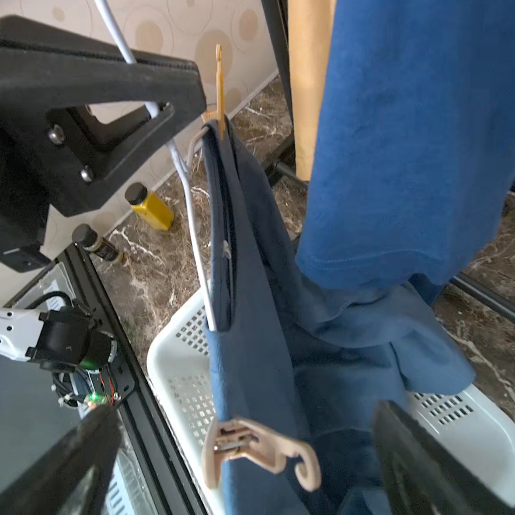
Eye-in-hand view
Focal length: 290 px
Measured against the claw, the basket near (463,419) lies right.
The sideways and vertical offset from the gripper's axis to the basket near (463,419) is 21.7 cm right and 18.5 cm down.
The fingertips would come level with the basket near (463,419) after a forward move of 13.2 cm.
